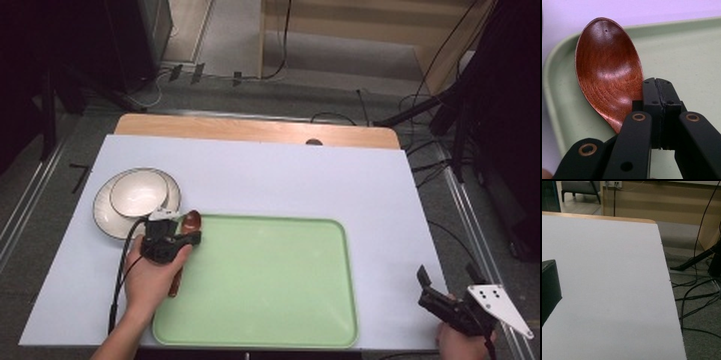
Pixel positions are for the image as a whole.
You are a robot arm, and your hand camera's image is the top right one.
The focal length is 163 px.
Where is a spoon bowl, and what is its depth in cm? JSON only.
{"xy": [607, 70], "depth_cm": 9.6}
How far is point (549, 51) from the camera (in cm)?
11.2
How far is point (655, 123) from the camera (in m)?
0.078
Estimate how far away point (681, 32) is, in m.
0.152
